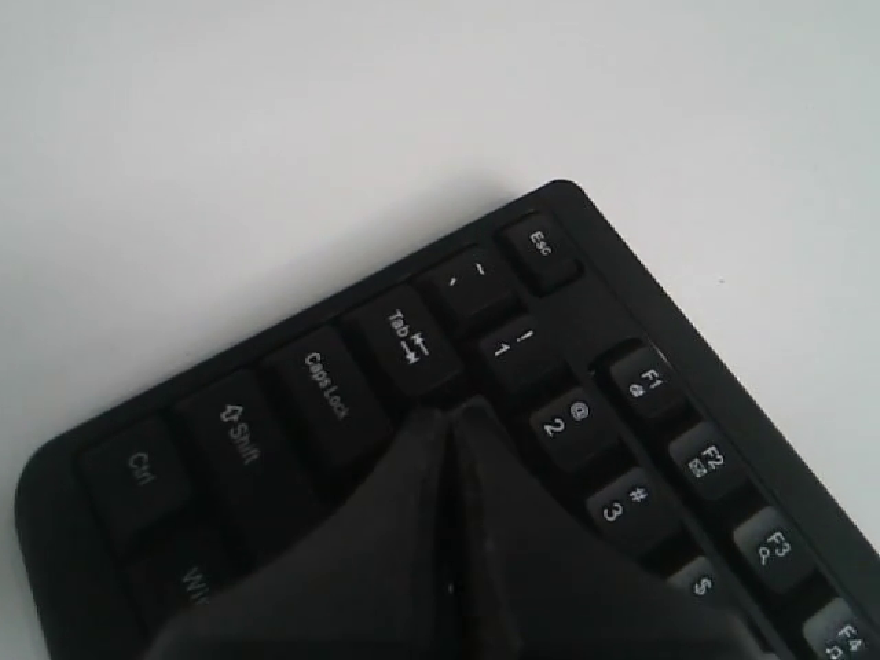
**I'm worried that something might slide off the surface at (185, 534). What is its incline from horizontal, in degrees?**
About 3°

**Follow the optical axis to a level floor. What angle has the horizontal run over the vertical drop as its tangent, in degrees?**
About 23°

